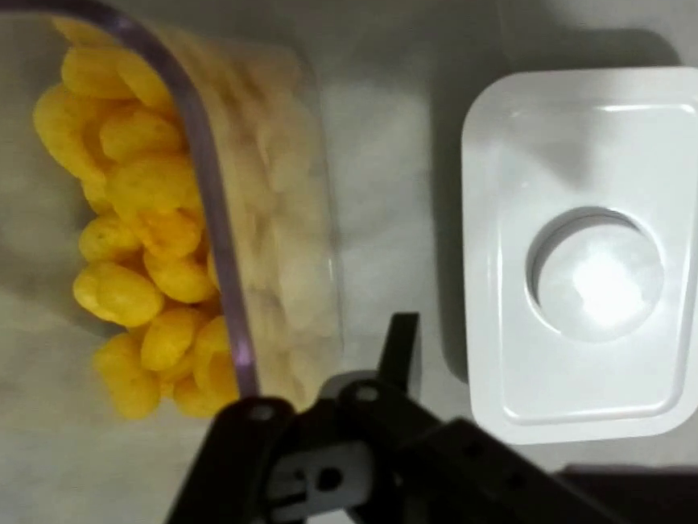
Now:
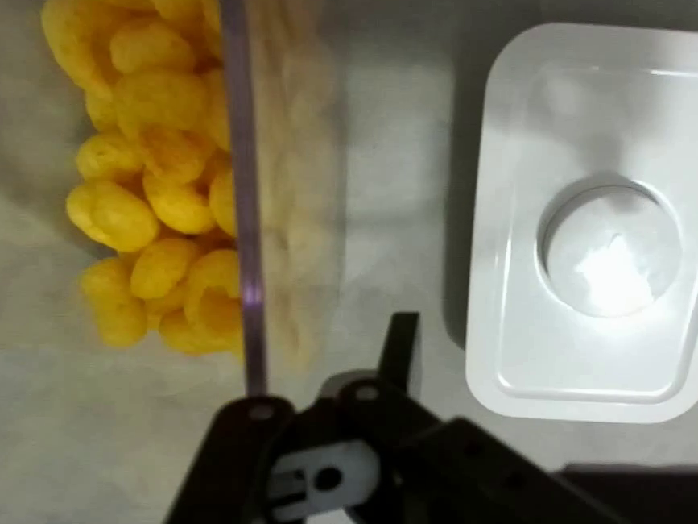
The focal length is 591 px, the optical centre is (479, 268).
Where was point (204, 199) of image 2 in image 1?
[203, 268]
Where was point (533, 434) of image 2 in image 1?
[544, 458]
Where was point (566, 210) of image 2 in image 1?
[550, 244]
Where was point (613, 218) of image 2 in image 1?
[595, 246]
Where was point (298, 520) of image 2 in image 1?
on the gripper
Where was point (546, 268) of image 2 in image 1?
[537, 301]
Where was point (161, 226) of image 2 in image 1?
[165, 299]
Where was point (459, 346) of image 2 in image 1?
[462, 381]
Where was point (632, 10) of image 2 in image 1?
[590, 50]
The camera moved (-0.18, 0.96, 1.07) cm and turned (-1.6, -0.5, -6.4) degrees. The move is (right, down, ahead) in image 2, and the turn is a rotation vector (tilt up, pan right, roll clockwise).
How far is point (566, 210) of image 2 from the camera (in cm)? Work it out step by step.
In image 1: (550, 244)
Lens distortion: small
Corrected for the turn = (550, 244) rotated by (1.6, 0.5, 6.4) degrees = (558, 236)
Disparity in y = 236 - 210 = 26 px
Pixels from centre = 236 - 268 = -32 px
Depth = (focal length * move down - pixels from centre * move ahead) / disparity = (591 * 0.96 - (-32) * 1.07) / 26 = (567.36 - (-34.24)) / 26 = 601.6 / 26 = 23.1 cm
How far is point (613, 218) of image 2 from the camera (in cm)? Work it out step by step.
In image 1: (595, 246)
Lens distortion: small
Corrected for the turn = (595, 246) rotated by (1.6, 0.5, 6.4) degrees = (603, 243)
Disparity in y = 243 - 218 = 25 px
Pixels from centre = 243 - 268 = -25 px
Depth = (focal length * move down - pixels from centre * move ahead) / disparity = (591 * 0.96 - (-25) * 1.07) / 25 = (567.36 - (-26.75)) / 25 = 594.11 / 25 = 23.8 cm
